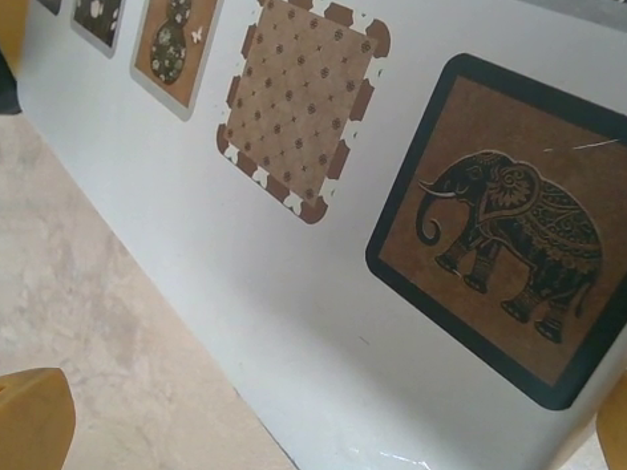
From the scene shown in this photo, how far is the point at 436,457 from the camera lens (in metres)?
0.08

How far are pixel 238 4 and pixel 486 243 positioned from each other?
0.08 m

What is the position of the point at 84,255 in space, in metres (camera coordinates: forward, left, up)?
(0.387, 0.167, -0.015)

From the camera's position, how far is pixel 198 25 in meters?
0.13

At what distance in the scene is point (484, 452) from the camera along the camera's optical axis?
7.8 cm

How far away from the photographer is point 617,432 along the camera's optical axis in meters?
0.09

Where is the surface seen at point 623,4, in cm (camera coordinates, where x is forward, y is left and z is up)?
(6.1, -3.8, 2.8)

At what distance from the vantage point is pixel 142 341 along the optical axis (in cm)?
32.8

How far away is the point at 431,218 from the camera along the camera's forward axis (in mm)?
82

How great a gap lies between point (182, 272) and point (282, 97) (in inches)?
2.17

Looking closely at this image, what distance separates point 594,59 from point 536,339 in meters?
0.04

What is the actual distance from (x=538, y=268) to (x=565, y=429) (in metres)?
0.02

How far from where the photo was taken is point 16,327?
50.0 centimetres

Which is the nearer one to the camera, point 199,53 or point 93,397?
point 199,53

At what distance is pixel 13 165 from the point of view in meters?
0.50

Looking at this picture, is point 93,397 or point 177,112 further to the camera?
point 93,397

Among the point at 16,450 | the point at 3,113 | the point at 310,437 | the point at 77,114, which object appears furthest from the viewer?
the point at 3,113

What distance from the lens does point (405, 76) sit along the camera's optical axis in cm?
8.4

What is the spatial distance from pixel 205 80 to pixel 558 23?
8.3cm

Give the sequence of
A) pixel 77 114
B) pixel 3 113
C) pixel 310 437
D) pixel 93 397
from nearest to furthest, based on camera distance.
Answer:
pixel 310 437 → pixel 77 114 → pixel 3 113 → pixel 93 397

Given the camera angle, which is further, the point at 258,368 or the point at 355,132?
the point at 258,368

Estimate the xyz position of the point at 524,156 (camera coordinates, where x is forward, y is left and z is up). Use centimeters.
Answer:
(7.1, -2.9, 1.1)

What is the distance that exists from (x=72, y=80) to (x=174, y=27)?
0.228 ft
